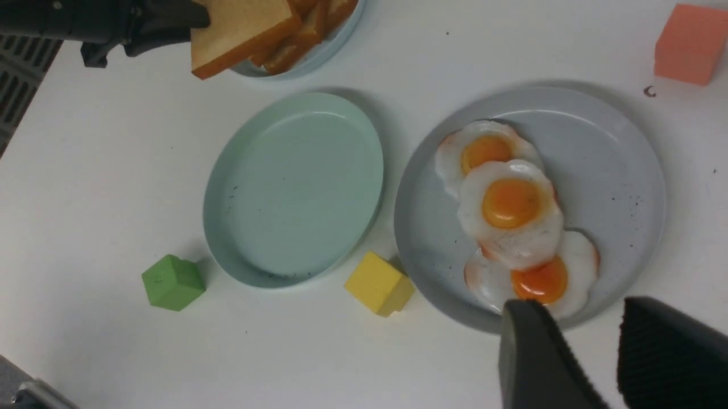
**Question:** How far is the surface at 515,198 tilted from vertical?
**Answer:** 81 deg

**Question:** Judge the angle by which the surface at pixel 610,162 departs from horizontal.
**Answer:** 4 deg

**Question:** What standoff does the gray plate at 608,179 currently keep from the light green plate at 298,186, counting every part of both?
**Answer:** 1.0 in

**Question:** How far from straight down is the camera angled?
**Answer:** 33 deg

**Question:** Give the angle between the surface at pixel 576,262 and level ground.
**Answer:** 5 deg

